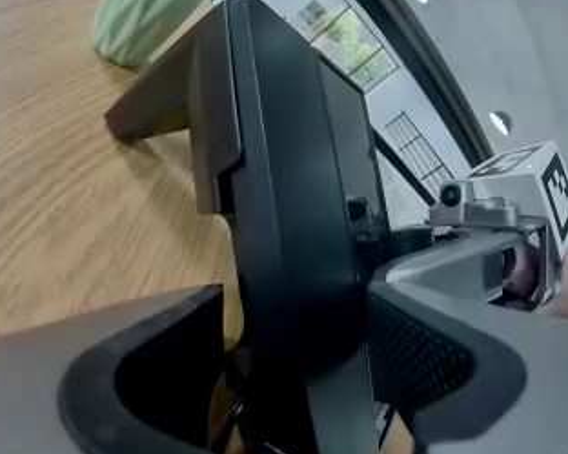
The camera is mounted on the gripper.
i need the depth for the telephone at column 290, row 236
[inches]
approximately 3.6 inches
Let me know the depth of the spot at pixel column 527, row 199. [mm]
approximately 143 millimeters
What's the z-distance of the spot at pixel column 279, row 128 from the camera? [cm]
approximately 8.8 centimeters
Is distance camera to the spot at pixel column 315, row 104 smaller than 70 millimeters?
no
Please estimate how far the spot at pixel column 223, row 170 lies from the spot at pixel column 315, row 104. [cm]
approximately 4.7 centimeters
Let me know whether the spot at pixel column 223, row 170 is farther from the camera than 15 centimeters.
no
